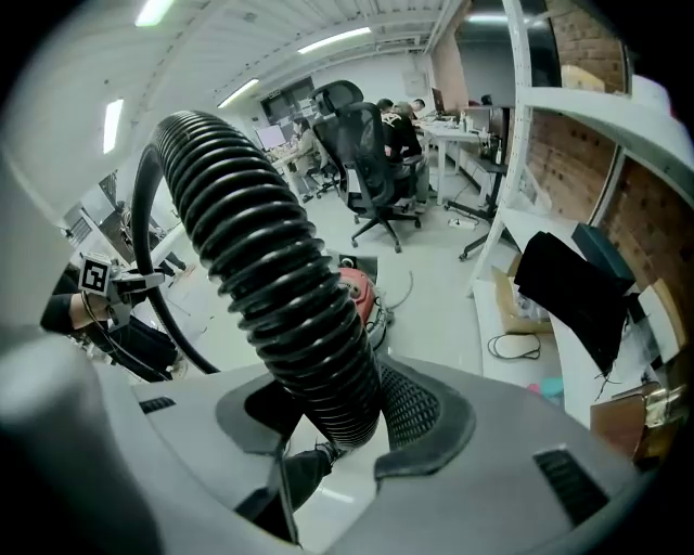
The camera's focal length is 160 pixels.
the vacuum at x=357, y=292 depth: 23.3 inches.
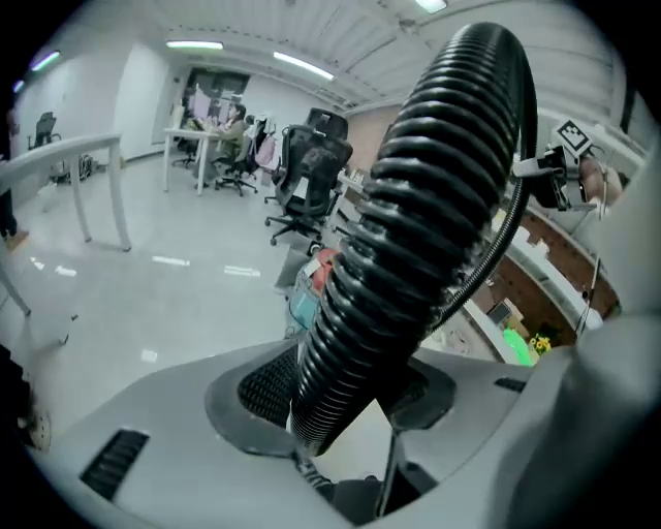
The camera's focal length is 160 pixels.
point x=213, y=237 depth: 45.2 inches.
